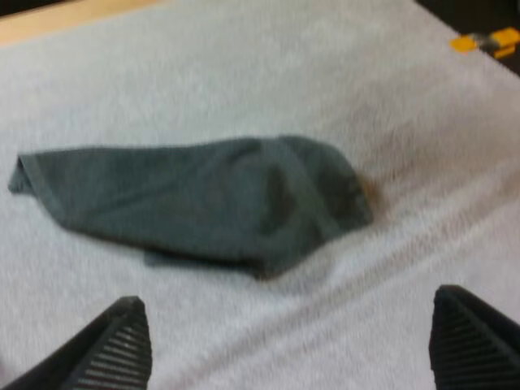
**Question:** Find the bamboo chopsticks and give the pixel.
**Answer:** not in view

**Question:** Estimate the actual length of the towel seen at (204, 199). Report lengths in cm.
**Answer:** 30.2 centimeters

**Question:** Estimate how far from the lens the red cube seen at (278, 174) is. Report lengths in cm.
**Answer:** red cube not visible

